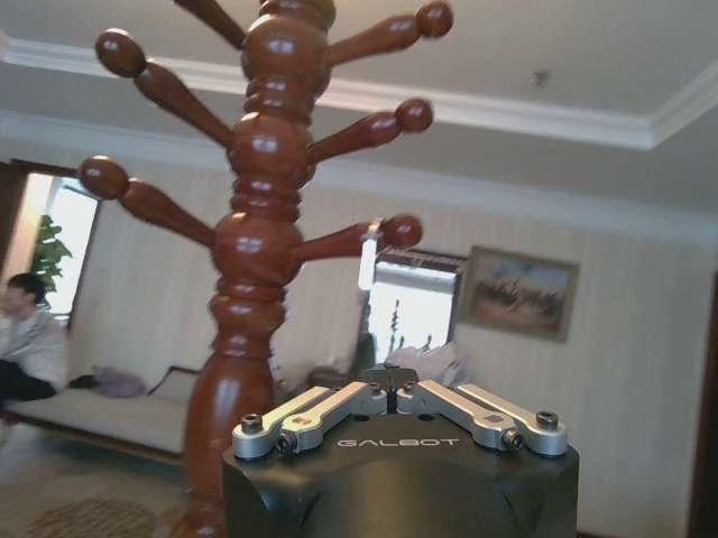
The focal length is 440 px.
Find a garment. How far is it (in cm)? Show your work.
Location: (34, 342)
Opposite edges: (34, 314), (34, 377)
Size in pixels = 377 - 314 = 63 px
Physical size ≈ 40.8 cm
Depth = focal length · physical size / size in pixels = 440 · 40.8 / 63 = 285.0 cm
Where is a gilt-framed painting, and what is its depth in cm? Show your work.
Location: (514, 291)
Opposite edges: (464, 283), (572, 303)
Size in pixels = √((572 - 464)² + (303 - 283)²) = 110 px
Physical size ≈ 81.5 cm
Depth = focal length · physical size / size in pixels = 440 · 81.5 / 110 = 326.0 cm
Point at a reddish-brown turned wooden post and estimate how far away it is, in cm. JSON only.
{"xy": [258, 247], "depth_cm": 37.8}
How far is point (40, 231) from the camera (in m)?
3.876
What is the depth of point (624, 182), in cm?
294.9
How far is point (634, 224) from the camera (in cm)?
333.3
